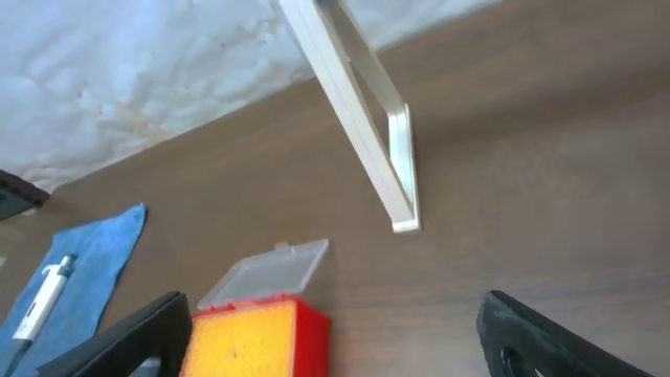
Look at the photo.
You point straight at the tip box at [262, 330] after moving 6 cm to the left and 16 cm down.
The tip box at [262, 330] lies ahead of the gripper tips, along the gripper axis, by 12 cm.
